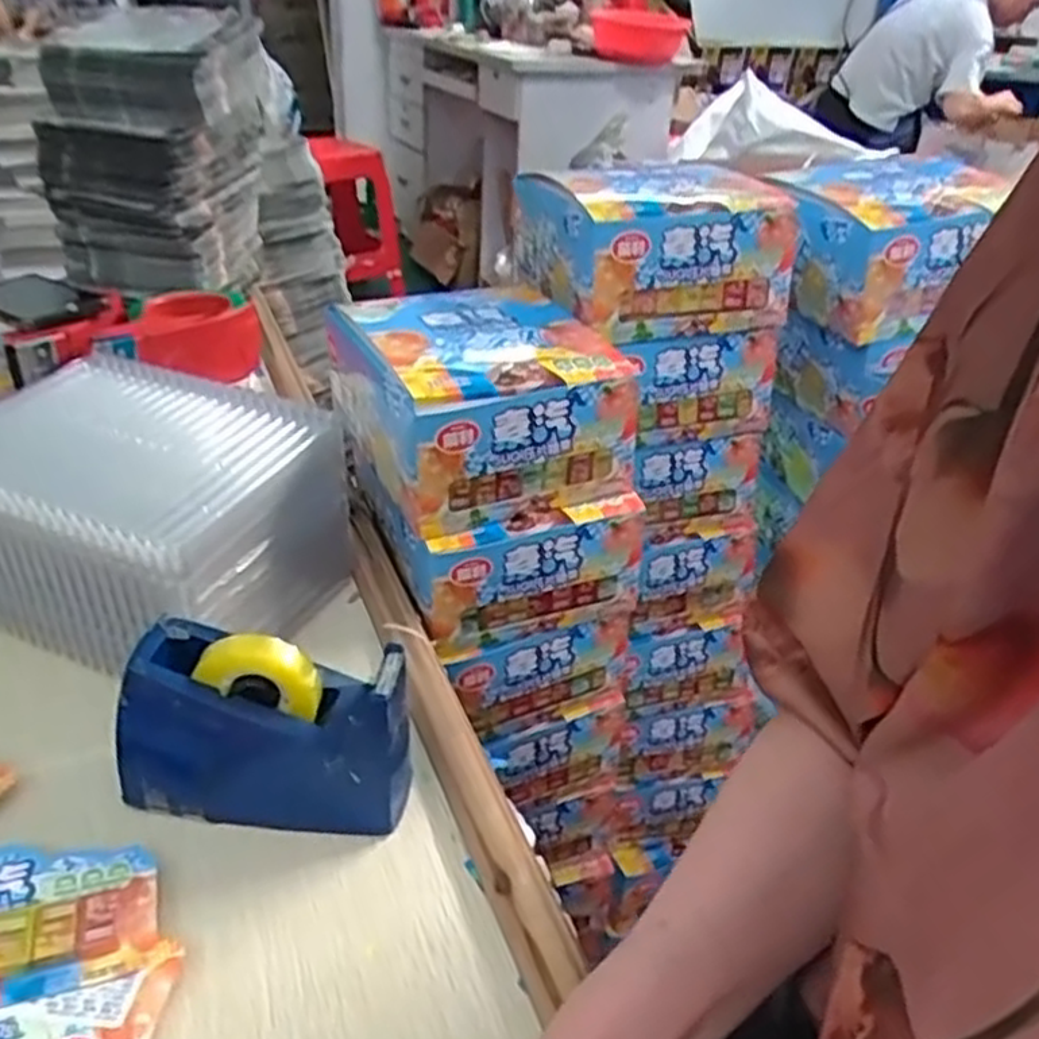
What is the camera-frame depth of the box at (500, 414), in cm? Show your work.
Opposite edges: (332, 396), (637, 396)
Actual size across the line of sight ~ 21.0 cm
Apparent size = 637 - 332 = 305 px
Focal length ~ 910 px
Depth = focal length * actual size / apparent size = 910 * 21.0 / 305 = 62.7 cm
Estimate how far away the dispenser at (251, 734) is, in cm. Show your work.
Opposite edges: (116, 712), (409, 747)
Actual size across the line of sight ~ 14.4 cm
Apparent size = sqrt((409 - 116)**2 + (747 - 712)**2) = 295 px
Depth = focal length * actual size / apparent size = 910 * 14.4 / 295 = 44.4 cm
